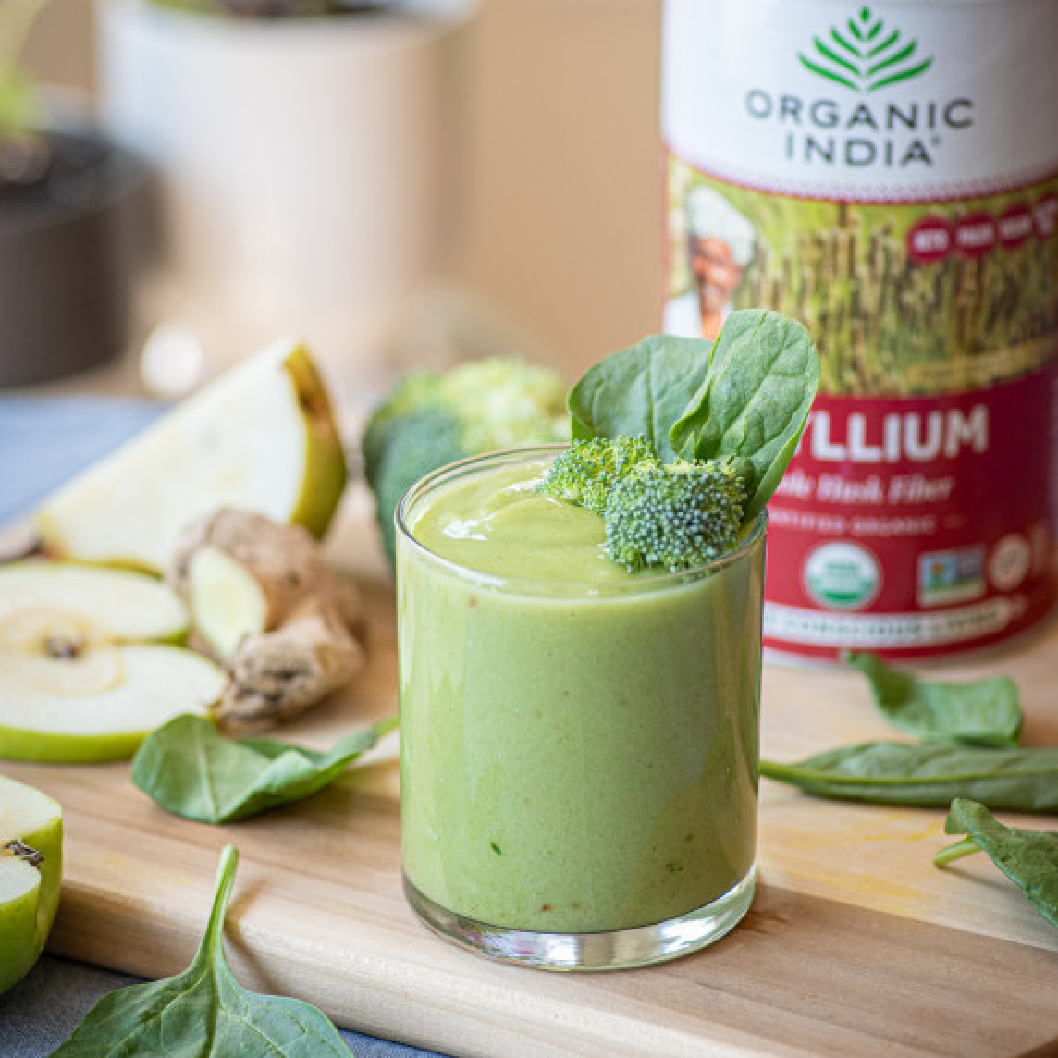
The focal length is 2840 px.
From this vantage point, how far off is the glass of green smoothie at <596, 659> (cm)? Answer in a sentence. The glass of green smoothie at <596, 659> sits about 53.9 centimeters away.
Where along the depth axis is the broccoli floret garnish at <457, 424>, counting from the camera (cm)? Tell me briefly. 70.7 centimeters or so.
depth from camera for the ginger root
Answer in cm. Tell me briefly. Approximately 66.1 centimeters.
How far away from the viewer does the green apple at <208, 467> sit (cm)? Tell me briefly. Close to 72.2 centimeters.
